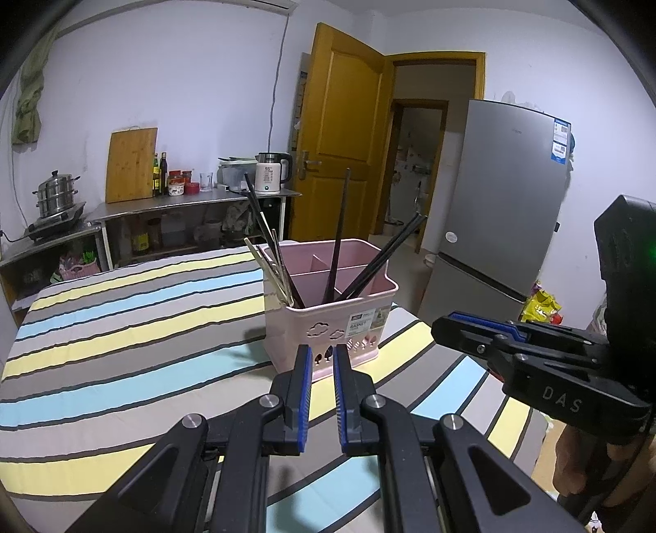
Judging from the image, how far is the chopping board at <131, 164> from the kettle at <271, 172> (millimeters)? 878 millimeters.
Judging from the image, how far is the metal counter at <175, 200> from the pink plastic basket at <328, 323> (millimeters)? 1242 millimeters.
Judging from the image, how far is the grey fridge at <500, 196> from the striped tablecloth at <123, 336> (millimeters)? 1243 millimeters.
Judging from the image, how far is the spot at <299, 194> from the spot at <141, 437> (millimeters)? 1428 millimeters.
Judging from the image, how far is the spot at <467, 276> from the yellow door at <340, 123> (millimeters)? 1283 millimeters.
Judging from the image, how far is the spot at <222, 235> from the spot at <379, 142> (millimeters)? 1422 millimeters.
